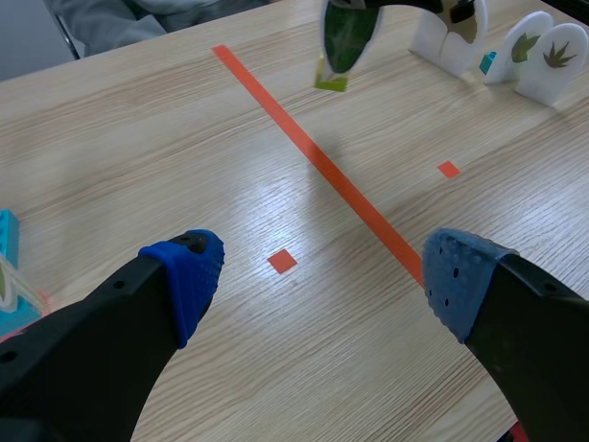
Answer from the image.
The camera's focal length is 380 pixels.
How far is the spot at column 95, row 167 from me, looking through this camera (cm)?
Somewhere near 39.0 cm.

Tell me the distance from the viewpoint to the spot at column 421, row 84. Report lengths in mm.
It's 489 mm away.

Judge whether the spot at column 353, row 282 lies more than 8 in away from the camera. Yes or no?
Yes

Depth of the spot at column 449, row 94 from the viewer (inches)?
I'd estimate 19.0 in.

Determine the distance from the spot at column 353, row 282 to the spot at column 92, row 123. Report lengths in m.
Around 0.337 m.

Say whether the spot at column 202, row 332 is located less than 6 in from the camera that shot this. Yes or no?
No

